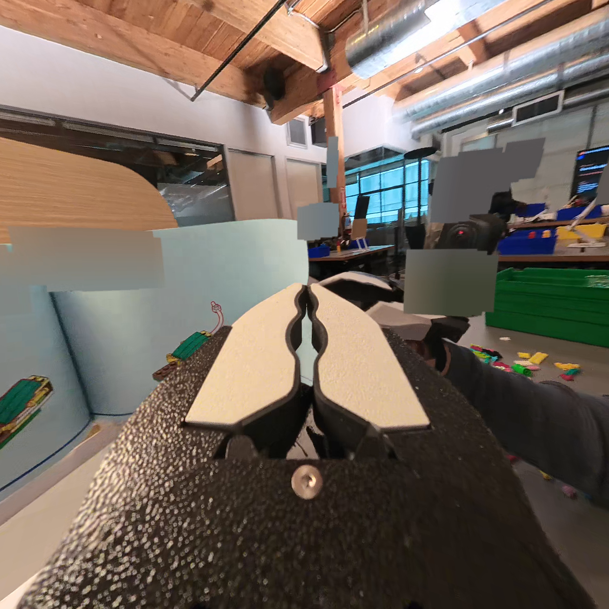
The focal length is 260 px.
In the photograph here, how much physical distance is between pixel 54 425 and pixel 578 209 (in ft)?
11.46

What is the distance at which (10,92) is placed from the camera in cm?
237.0

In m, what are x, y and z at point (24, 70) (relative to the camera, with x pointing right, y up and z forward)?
(-2.637, 2.204, 2.407)

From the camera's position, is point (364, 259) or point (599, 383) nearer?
point (599, 383)

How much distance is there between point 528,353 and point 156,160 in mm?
4182

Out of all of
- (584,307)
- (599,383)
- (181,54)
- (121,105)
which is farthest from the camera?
(181,54)

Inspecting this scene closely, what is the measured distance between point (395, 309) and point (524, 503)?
0.377 ft

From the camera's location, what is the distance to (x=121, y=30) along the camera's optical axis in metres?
2.79

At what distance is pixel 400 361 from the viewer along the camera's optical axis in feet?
0.27

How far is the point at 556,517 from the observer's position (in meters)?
0.25

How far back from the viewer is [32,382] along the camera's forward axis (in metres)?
0.14

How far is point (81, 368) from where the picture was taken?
0.18 metres

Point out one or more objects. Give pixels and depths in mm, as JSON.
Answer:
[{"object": "pale blue instruction booklet", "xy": [211, 263], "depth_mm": 168}, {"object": "wooden board", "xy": [66, 191], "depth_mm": 213}]

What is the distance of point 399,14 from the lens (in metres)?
2.20

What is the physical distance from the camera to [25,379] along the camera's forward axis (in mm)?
140

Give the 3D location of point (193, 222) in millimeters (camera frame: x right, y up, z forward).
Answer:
(-1626, 1203, 3748)

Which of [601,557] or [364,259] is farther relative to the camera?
[364,259]

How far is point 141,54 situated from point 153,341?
439.6 centimetres
